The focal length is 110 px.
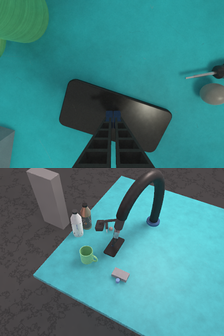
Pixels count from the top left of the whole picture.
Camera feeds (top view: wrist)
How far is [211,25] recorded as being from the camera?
134 mm

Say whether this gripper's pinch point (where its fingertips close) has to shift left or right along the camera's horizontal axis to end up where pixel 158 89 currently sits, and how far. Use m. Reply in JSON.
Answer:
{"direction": "right", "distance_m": 0.064}

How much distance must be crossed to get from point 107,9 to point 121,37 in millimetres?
36

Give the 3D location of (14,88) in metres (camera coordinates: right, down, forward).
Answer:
(-0.143, 0.007, 0.160)

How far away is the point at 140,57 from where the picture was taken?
0.145 m

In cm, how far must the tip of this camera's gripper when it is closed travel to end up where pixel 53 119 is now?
9.6

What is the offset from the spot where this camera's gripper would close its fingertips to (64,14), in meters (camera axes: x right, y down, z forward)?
(-0.061, -0.128, -0.015)

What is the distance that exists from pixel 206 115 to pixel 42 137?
256mm

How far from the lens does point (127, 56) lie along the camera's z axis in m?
0.145

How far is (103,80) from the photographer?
15.3 centimetres

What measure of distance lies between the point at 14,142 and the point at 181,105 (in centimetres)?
27.1

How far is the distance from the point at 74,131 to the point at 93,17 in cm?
16.8

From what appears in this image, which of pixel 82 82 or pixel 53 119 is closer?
pixel 82 82

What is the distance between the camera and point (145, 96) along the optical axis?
0.156 m

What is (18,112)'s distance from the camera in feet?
0.551

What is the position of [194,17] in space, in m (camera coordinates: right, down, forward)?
(0.101, -0.082, 0.132)

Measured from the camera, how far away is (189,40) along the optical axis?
138 millimetres

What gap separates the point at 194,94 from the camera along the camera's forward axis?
0.502 feet

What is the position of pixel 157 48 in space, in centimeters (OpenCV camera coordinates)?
(6.0, -4.6, 14.1)

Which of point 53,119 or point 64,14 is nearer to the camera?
point 64,14

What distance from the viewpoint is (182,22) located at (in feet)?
0.440

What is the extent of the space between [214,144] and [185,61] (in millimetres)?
142

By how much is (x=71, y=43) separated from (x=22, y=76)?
0.282 ft
